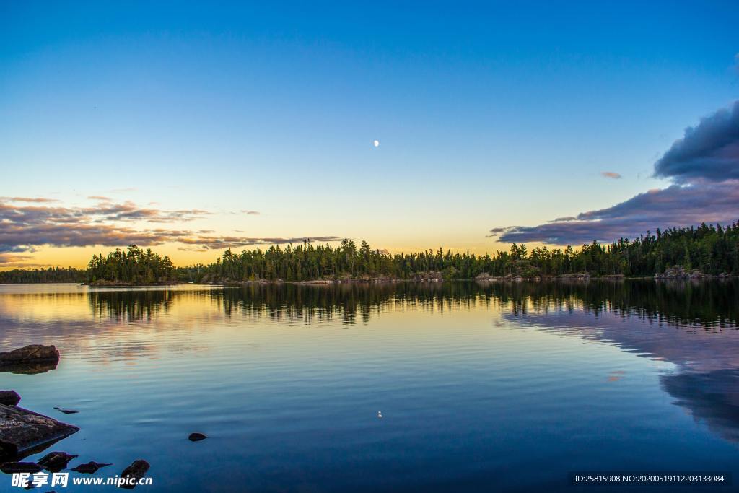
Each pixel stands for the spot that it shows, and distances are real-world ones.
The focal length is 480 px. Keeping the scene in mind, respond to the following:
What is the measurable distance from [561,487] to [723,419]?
10.4 m

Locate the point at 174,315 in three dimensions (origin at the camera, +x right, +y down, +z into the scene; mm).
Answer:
(-31209, 10961, 76250)

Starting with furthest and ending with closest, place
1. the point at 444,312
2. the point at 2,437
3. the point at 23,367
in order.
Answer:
the point at 444,312 > the point at 23,367 > the point at 2,437

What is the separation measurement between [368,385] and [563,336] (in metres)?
24.6

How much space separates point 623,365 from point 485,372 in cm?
896

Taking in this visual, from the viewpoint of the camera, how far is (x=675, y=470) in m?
15.2

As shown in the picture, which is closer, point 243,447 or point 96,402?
point 243,447

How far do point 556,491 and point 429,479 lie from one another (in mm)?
3694

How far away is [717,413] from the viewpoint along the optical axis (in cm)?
2028

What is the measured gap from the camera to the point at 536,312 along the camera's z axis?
221 feet

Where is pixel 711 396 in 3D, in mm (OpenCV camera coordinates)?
(16299, 7160, 22750)

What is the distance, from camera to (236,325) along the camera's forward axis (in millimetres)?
58062

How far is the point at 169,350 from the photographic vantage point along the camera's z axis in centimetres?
4000

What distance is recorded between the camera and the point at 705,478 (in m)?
14.7

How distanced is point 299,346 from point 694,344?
31514mm

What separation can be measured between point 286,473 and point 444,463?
16.8 ft

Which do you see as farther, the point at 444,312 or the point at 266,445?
the point at 444,312

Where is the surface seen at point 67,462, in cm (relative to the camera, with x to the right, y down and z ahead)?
(-1029, 735, 1625)

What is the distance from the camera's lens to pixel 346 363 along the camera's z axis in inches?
1288

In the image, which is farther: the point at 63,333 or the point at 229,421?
the point at 63,333

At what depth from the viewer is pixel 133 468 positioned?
610 inches

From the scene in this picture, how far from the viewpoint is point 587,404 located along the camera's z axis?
21.8 meters

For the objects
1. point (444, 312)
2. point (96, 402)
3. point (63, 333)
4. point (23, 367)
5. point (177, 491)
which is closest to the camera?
point (177, 491)
